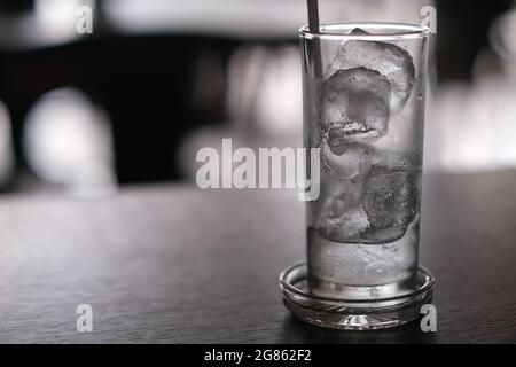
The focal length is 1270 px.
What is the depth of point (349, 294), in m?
0.674
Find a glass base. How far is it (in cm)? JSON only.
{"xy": [353, 306], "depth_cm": 66.4}
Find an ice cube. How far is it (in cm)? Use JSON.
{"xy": [380, 63], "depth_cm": 65.7}
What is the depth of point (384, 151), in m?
0.662
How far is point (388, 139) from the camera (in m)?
0.662
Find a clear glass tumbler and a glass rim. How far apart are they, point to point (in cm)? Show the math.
Clear glass tumbler: pixel (364, 177), depth ≈ 66.4 cm
Glass rim: pixel (365, 25), depth ≈ 68.1 cm
Difference across the image ≈ 8.1 cm
Depth difference = 68.1 - 66.4 = 1.7 cm
Distance = √(difference across the image² + depth difference²) = √(8.1² + 1.7²) = 8.3 cm
